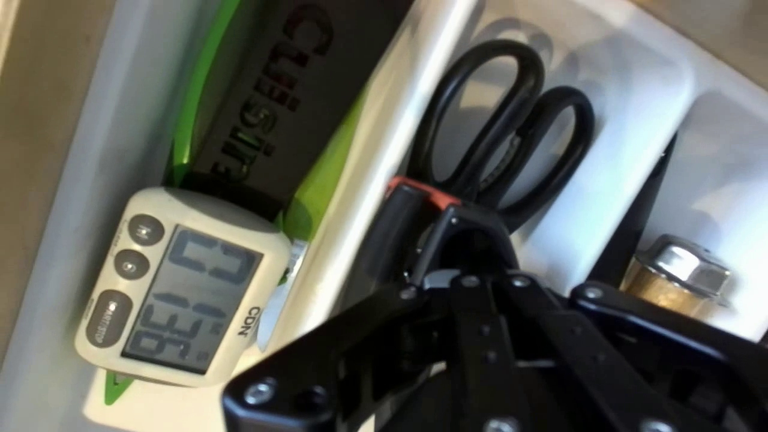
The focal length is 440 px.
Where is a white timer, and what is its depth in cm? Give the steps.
Location: (191, 293)
Edge pixels: (103, 262), (257, 323)
Apparent size = √((257 − 103)² + (323 − 262)²) = 166 px
Actual size ≈ 6.2 cm
Depth = focal length × actual size / apparent size = 440 × 6.2 / 166 = 16.4 cm
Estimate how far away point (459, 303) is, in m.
0.117
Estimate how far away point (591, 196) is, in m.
0.188
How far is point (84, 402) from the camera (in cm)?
20.9
